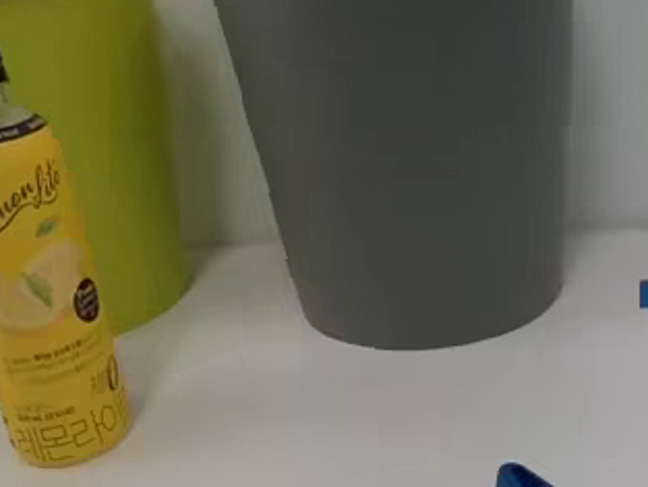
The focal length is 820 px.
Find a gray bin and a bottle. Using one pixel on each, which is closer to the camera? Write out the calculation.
Gray bin: at (406, 115), depth ≈ 39.7 cm
Bottle: at (3, 197), depth ≈ 35.5 cm
Comparison: 35.5 < 39.7
Closer to the camera: bottle
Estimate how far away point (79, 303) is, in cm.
38.6
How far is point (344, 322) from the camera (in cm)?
46.8
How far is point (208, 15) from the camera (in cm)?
59.7
